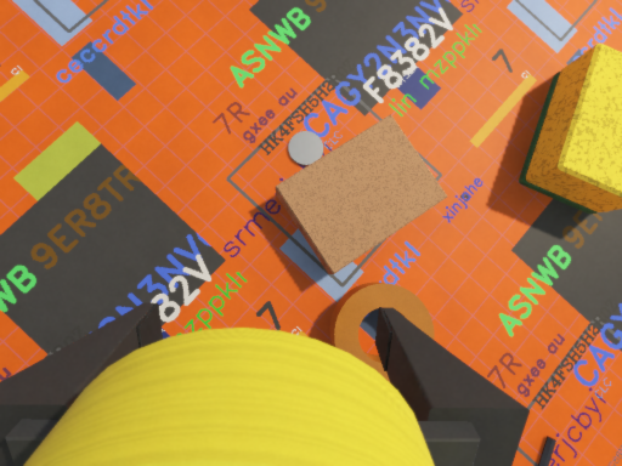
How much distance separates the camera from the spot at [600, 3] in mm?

255 mm or so.

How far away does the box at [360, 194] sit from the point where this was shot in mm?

About 199 mm.

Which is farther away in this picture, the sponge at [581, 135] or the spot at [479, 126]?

The spot at [479, 126] lies farther out.

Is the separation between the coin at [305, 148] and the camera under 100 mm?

No

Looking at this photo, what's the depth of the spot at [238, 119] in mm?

It's about 222 mm away.

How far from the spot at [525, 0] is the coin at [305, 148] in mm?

Looks like 204 mm.

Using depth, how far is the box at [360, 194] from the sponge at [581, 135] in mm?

Straight line: 138 mm.

